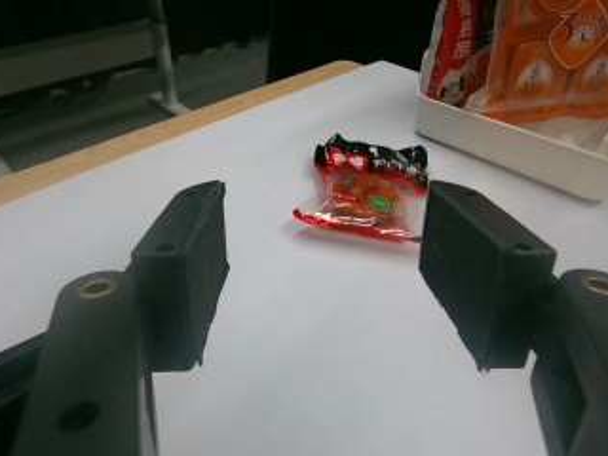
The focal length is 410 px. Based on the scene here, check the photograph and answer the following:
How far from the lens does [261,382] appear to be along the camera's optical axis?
0.25 meters

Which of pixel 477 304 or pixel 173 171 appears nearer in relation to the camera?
pixel 477 304

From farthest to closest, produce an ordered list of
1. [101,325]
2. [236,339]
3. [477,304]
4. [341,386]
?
[236,339] → [341,386] → [477,304] → [101,325]

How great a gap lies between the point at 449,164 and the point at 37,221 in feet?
1.32

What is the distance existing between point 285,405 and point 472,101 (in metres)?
0.36

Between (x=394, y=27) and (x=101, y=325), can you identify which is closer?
(x=101, y=325)

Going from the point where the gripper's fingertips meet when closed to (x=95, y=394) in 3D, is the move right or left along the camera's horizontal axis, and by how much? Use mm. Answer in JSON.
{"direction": "left", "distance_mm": 30}

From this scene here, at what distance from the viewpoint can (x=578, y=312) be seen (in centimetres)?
6.5

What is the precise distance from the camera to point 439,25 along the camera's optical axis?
1.369 feet

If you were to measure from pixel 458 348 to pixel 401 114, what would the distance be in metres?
0.35

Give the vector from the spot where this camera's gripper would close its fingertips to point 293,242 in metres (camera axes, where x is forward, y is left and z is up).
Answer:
(0.236, 0.012, -0.016)

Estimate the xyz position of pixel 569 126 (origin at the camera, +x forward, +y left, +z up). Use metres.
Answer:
(0.452, -0.291, 0.112)

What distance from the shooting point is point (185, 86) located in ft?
7.01

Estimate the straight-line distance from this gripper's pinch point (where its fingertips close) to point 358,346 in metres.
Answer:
0.19

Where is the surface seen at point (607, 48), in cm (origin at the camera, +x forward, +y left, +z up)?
(40.7, -29.9, 17.8)

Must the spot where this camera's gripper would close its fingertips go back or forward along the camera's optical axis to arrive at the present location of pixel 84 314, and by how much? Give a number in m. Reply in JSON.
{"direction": "back", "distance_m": 0.042}

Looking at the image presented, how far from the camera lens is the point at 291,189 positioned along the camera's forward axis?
1.314ft

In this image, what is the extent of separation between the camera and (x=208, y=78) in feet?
7.31

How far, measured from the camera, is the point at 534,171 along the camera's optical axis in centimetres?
42.3

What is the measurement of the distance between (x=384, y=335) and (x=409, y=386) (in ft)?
0.12

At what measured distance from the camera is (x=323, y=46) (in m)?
1.47

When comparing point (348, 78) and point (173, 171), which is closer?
point (173, 171)

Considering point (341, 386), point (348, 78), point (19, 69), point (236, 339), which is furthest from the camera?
point (19, 69)

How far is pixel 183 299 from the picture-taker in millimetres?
76

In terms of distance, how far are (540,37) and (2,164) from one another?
1.70 m

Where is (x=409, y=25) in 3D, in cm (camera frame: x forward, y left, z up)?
(122.4, -31.3, 60.2)

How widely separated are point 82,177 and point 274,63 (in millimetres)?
1336
